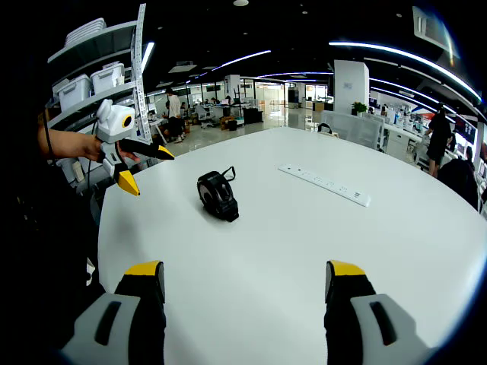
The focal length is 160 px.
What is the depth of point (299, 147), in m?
0.686
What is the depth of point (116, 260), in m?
0.224
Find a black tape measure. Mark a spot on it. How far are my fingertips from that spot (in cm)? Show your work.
Where the fingertips would meet: at (251, 261), depth ≈ 12.5 cm
Black tape measure: at (215, 192), depth ≈ 30.0 cm
Forward = object depth - fingertip depth = 30.0 - 12.5 = 17.5 cm
Right of the fingertips ≈ -6.2 cm
Down from the fingertips ≈ -5.4 cm
Total distance = √(forward² + right² + down²) = √(17.5² + (-6.2)² + (-5.4)²) = 19.3 cm
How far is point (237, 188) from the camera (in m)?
0.425
